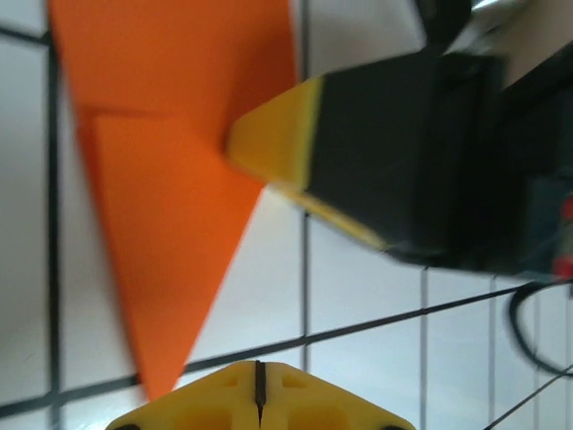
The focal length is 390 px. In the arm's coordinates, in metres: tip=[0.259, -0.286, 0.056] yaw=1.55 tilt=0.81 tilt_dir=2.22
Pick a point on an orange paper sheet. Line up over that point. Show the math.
Orange paper sheet: pixel (163, 73)
Going straight down, the gripper lands at: (170, 343)
Error right in the picture ≈ -0.003 m
Error up in the picture ≈ 0.089 m
Picture right, in the arm's axes = (cos(yaw), sin(yaw)) = (cos(1.55), sin(1.55)) = (0.021, 1.000)
Picture up, in the arm's axes = (-sin(yaw), cos(yaw)) = (-1.000, 0.021)
Move = error right · picture right + error up · picture up = -0.003 · (0.021, 1.000) + 0.089 · (-1.000, 0.021) = (-0.089, -0.001) m
Target = tip + move = (0.259, -0.286) + (-0.089, -0.001) = (0.170, -0.287) m
Distance to move = √((-0.089)² + (-0.001)²) = 0.089 m
Lined up to begin with (within 0.02 m)? 0.089 ≥ 0.02, so no
